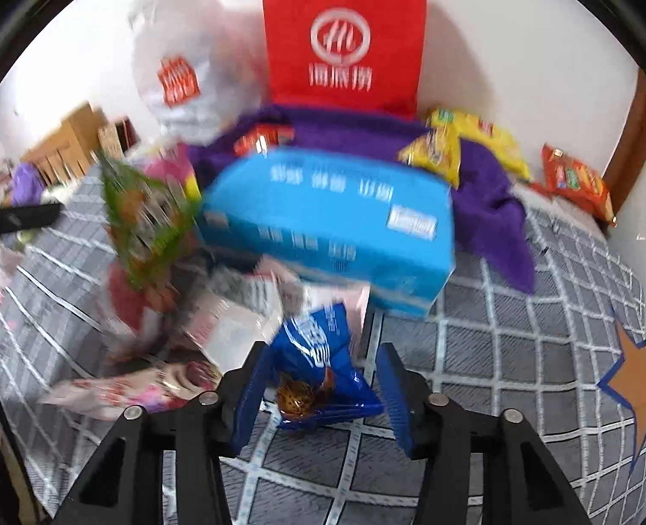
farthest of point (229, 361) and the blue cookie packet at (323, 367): point (229, 361)
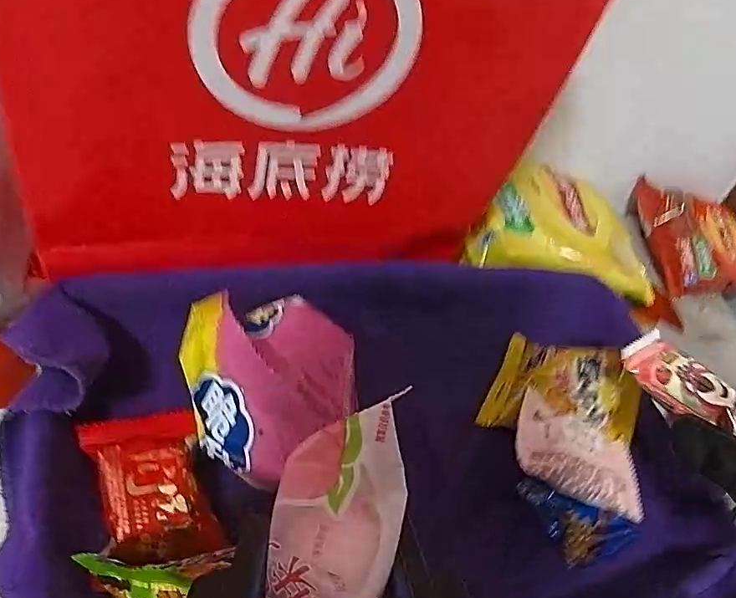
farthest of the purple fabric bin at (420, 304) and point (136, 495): the purple fabric bin at (420, 304)
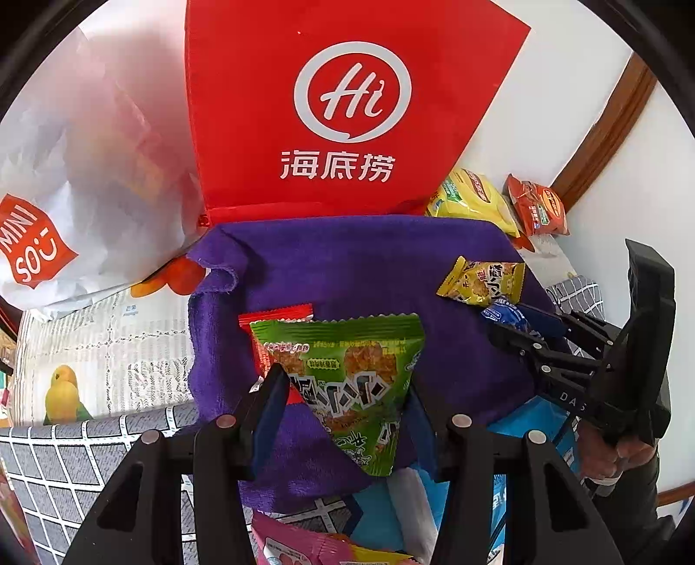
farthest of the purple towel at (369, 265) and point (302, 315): the purple towel at (369, 265)
